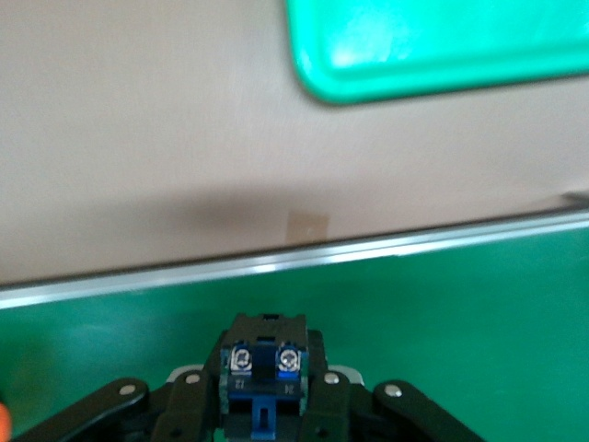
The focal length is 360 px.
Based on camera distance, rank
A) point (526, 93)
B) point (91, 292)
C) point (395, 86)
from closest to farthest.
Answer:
point (91, 292) < point (395, 86) < point (526, 93)

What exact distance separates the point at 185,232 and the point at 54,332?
0.096m

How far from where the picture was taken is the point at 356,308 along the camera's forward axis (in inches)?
7.53

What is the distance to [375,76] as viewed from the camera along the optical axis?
21.8 cm

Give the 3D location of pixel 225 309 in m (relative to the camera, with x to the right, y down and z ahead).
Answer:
(-0.038, 0.046, 0.188)

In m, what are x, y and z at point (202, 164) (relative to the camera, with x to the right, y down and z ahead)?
(-0.064, -0.039, 0.242)

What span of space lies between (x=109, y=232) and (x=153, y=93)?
0.328 feet

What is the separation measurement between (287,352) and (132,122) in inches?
7.58

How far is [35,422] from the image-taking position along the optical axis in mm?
195

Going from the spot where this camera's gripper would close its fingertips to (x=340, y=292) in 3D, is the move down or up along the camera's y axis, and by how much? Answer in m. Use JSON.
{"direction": "up", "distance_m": 0.023}

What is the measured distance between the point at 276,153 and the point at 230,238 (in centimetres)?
6.8

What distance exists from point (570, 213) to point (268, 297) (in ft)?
0.605

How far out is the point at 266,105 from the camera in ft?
0.773

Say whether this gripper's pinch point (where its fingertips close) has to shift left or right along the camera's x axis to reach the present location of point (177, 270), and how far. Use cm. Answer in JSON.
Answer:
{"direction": "left", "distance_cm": 5.7}

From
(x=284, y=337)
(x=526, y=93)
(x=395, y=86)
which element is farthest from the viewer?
(x=526, y=93)

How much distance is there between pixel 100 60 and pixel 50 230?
0.121 metres

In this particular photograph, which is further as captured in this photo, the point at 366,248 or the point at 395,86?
the point at 395,86

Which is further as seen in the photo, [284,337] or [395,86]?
[395,86]

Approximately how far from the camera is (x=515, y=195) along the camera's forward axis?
0.843 feet

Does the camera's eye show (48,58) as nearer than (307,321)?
No

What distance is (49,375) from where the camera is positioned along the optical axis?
190mm

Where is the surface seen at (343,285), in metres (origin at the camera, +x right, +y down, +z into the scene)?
(0.025, 0.033, 0.188)

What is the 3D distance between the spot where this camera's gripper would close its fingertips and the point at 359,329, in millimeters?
54

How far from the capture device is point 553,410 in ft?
0.695

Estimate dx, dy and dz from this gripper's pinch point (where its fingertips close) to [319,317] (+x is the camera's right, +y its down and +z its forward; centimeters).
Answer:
(2.3, -0.9, 2.8)

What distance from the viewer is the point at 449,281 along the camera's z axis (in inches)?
7.51

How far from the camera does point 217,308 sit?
18.7 centimetres
